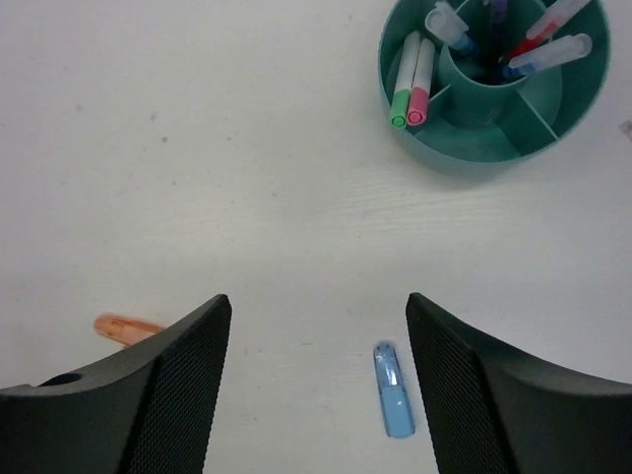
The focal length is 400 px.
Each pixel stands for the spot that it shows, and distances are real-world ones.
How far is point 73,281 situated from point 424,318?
1.401 ft

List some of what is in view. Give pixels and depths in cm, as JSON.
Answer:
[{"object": "teal organizer", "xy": [467, 152], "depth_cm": 33.6}, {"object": "light-blue highlighter", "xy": [395, 403], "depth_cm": 35.8}, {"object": "red-capped marker", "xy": [419, 101], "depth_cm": 26.0}]

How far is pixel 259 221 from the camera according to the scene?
0.394 metres

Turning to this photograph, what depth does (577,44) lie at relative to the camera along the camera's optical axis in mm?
201

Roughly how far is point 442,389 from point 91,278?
422 millimetres

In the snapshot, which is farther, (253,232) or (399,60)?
(253,232)

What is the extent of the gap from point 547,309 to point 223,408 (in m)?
0.323

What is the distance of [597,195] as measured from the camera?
0.338 meters

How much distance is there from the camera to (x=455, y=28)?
228 mm

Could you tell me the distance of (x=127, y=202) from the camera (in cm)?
42.0

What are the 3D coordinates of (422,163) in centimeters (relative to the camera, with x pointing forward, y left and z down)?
(35.5, -9.4, -6.5)

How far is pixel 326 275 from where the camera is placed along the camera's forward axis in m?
0.382

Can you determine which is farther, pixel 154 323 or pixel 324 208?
pixel 154 323

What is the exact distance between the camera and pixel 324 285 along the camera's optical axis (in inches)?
15.03

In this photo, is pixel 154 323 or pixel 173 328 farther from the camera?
pixel 154 323

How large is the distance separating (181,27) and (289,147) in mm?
169

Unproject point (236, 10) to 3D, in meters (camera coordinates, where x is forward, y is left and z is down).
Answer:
(0.398, 0.079, -0.224)

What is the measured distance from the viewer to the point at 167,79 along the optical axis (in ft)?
1.351
